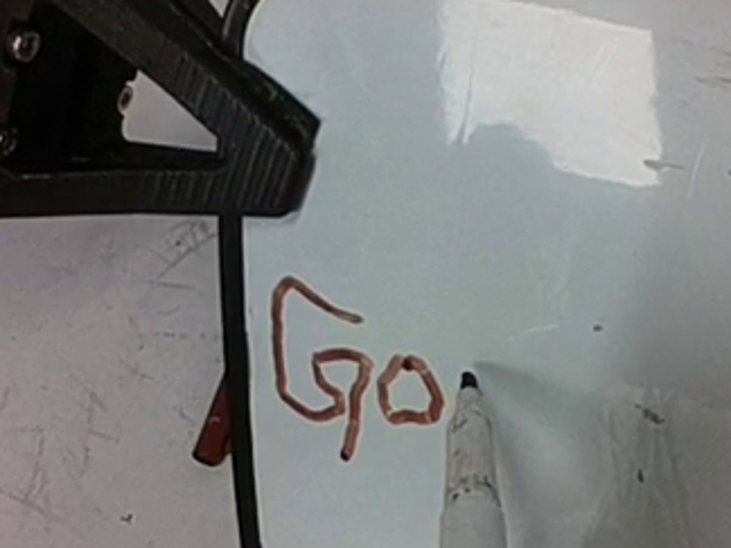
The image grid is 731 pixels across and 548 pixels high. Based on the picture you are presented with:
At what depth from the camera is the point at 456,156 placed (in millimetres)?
137

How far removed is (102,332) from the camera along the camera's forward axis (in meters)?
0.37

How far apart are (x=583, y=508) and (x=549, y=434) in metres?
0.02

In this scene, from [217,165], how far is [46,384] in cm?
25.2

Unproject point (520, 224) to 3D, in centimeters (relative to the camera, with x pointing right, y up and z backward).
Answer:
(2.7, 0.9, -13.6)

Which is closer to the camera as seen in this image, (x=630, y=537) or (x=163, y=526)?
(x=630, y=537)

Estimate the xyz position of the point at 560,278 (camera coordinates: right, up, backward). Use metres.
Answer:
(0.035, -0.001, -0.135)

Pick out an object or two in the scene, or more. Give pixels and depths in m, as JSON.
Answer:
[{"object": "white marker", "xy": [472, 517], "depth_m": 0.110}]

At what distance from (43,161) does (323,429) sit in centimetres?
8.4

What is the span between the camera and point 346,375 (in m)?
0.16

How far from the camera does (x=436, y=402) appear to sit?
15.4 cm

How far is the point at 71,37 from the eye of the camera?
154 mm

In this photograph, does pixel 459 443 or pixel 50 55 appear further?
pixel 50 55

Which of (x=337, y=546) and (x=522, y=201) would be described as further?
(x=337, y=546)

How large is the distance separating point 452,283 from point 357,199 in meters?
0.02

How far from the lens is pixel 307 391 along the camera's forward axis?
0.542ft

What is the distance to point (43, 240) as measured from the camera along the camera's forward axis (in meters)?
0.43

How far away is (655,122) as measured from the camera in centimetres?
12.1
